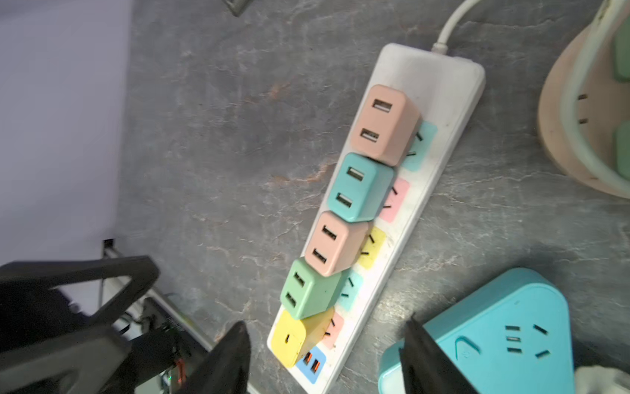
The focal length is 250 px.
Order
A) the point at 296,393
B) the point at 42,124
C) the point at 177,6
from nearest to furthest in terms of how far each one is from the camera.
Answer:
the point at 296,393
the point at 177,6
the point at 42,124

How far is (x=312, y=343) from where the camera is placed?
8.36 inches

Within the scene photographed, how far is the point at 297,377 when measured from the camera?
0.819 ft

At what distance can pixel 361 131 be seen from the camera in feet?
0.53

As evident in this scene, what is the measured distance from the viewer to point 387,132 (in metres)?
0.15

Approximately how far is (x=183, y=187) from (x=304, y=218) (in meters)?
0.24

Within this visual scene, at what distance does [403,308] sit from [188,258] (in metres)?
0.33

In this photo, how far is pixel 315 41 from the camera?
0.27 m

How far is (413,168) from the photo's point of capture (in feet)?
0.61

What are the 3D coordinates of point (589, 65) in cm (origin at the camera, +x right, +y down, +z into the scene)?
(12.9, -5.8, 11.4)

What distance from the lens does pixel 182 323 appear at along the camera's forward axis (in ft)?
1.37

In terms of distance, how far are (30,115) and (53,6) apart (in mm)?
172

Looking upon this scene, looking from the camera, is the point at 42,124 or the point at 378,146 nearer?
the point at 378,146

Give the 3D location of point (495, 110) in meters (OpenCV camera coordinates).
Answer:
(0.134, -0.060, 0.181)

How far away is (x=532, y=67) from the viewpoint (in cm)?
16.9

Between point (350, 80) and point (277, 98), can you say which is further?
point (277, 98)

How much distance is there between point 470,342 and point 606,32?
0.546ft

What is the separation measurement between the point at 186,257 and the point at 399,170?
0.36m

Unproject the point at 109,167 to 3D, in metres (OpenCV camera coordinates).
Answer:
(-0.438, -0.058, 0.549)

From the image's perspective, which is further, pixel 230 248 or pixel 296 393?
pixel 230 248

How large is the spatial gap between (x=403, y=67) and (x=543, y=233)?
0.485 ft

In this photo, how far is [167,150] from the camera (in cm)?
43.4

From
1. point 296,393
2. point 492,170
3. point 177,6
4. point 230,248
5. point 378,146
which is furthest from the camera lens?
point 177,6
